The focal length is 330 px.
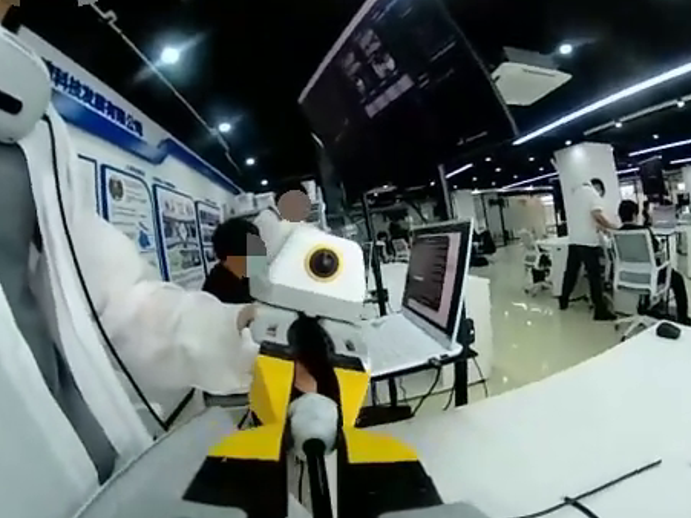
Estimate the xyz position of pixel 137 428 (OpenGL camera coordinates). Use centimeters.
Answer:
(-19.5, -15.8, -22.7)

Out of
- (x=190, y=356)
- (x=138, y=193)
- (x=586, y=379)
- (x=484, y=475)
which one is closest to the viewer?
(x=190, y=356)

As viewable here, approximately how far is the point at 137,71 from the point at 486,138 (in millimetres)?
2841

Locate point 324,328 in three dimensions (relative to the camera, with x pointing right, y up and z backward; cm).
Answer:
(-1.5, -5.1, -23.2)

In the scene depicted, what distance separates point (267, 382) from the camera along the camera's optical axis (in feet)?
0.478

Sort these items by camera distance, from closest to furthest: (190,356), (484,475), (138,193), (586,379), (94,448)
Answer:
(94,448) < (190,356) < (484,475) < (586,379) < (138,193)

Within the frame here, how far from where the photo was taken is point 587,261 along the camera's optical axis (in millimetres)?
2745

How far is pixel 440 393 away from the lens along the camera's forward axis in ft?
5.880

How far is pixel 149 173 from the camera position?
222.6 centimetres

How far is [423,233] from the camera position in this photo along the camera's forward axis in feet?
2.588

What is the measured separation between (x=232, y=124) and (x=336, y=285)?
12.631ft

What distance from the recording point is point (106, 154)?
1.664 metres

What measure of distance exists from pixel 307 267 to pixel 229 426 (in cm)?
22.1

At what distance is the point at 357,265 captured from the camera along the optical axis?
0.249m

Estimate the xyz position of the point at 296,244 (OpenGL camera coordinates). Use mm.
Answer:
(-38, 11, -247)

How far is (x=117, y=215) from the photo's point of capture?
1725 millimetres

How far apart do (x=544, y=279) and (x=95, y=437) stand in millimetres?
4606

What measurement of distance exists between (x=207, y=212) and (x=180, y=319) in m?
3.379

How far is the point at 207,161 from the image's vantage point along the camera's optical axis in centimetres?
351.5

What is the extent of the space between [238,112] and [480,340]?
10.821 feet

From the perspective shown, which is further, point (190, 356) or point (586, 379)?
point (586, 379)

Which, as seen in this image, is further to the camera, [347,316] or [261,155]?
[261,155]

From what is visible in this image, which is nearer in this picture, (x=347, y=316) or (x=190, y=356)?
(x=347, y=316)
